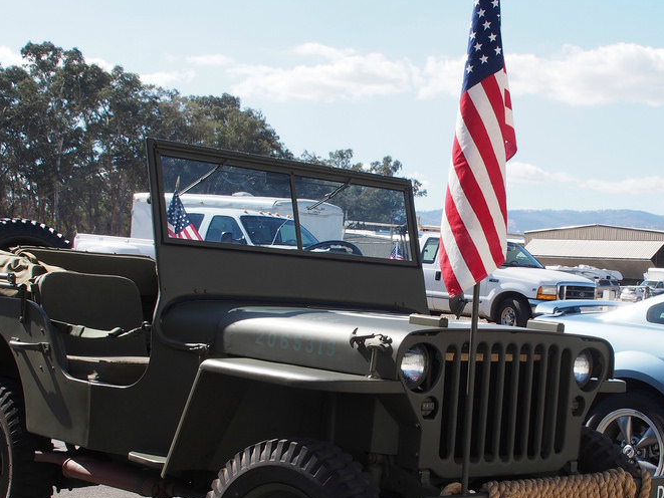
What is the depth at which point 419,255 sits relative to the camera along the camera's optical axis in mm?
5365

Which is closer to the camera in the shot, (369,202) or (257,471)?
(257,471)

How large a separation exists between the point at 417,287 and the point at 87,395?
6.17ft

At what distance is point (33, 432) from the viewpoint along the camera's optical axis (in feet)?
15.4

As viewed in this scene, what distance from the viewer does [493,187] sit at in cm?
376

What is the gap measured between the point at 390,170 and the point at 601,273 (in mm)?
33580

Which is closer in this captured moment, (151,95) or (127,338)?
(127,338)

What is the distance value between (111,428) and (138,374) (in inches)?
13.3

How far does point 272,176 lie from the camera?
4.89 meters

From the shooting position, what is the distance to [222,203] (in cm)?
476

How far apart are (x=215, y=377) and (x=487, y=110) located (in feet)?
4.85

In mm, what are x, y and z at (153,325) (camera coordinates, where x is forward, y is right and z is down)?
(4153, -774, 333)

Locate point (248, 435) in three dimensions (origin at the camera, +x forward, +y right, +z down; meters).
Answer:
(3.85, -0.34, 0.75)

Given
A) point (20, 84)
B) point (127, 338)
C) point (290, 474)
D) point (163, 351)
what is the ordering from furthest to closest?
point (20, 84), point (127, 338), point (163, 351), point (290, 474)

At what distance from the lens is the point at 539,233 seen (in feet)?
213

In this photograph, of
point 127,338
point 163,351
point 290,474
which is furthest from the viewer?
point 127,338

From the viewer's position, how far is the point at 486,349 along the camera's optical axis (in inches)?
135

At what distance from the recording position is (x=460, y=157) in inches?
148

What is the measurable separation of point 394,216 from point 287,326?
6.01ft

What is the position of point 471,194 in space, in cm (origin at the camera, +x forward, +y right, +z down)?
(375, 54, -21)

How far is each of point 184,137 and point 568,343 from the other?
53.4 m

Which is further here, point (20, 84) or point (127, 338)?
point (20, 84)

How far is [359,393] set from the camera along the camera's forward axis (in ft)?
11.1
